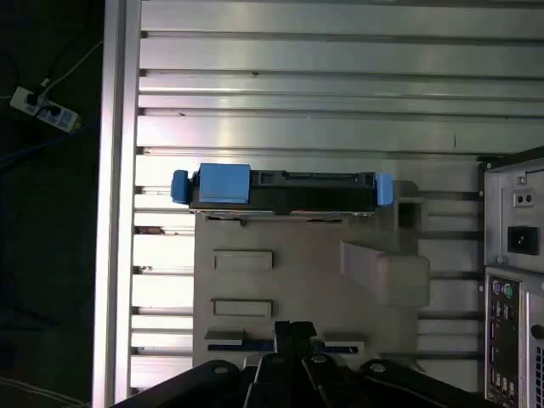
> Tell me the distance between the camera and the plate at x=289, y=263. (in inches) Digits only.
12.7
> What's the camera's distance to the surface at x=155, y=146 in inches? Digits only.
13.4
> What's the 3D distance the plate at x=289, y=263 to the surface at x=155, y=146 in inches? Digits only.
7.0
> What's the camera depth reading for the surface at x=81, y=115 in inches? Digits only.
46.2
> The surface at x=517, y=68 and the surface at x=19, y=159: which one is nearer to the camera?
surface at x=517, y=68
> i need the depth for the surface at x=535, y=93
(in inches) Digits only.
13.4
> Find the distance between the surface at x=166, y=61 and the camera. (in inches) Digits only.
13.5
